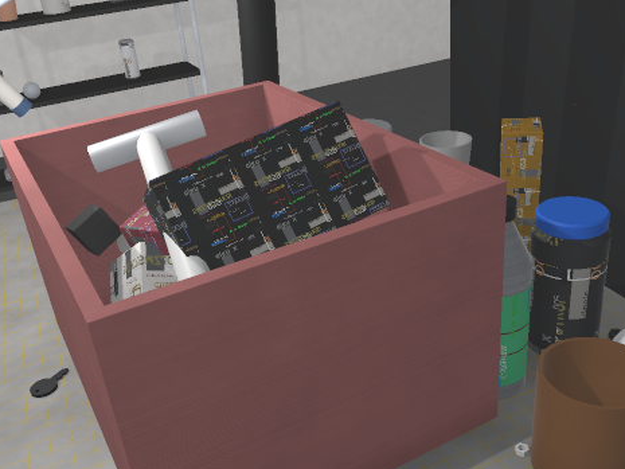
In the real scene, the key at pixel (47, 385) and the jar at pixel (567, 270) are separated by 0.510 m, point to point.
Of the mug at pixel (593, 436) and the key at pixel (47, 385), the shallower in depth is the mug.
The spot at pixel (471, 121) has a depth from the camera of 1.371 m.
